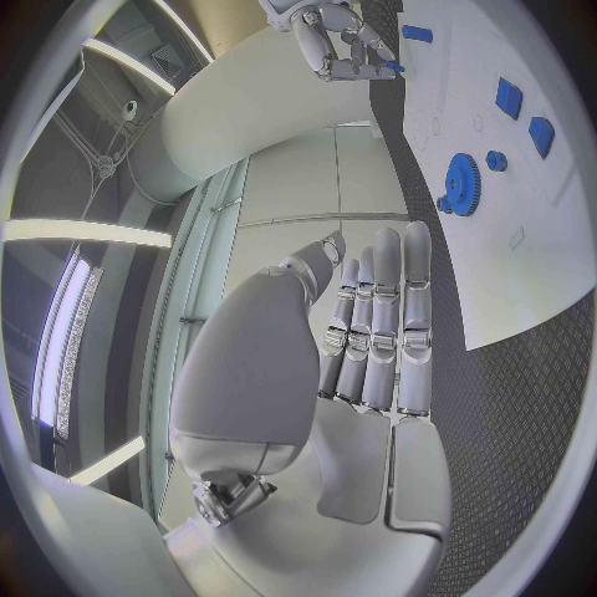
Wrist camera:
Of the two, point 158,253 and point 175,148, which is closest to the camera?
Point 175,148

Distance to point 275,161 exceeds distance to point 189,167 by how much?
0.3 metres

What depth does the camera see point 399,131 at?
0.3 metres

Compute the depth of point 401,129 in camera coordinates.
0.3 metres

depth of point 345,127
1.6 metres

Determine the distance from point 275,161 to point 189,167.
0.9 metres

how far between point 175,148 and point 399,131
1.7 metres

